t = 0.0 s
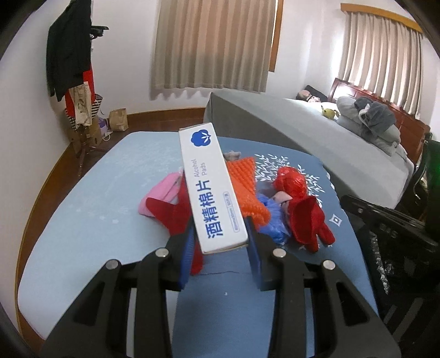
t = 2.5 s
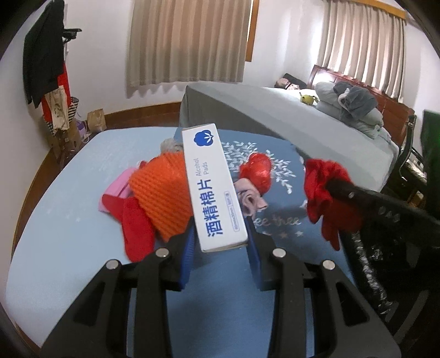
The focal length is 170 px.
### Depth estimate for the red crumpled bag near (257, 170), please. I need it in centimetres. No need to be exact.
The depth is 26 cm.

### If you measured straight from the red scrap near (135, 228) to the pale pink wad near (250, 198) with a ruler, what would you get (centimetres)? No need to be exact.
Approximately 15 cm.

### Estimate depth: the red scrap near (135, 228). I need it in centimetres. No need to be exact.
The red scrap near (135, 228) sits about 18 cm away.

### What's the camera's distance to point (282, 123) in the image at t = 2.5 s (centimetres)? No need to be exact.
Roughly 76 cm.

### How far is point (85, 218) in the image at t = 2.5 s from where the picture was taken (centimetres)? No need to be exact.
I'd say 20 cm.

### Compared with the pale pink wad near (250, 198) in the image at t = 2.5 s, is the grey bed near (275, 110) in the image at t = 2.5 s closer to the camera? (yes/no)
No.

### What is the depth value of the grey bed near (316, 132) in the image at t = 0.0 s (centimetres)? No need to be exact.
About 86 cm.

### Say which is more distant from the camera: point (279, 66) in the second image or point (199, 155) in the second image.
Point (279, 66) in the second image lies farther out.

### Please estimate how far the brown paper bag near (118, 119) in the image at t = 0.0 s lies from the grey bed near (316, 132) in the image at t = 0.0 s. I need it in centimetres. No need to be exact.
It comes to 197 cm.

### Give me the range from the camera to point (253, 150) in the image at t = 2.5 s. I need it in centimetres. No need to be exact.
It's roughly 40 cm from the lens.

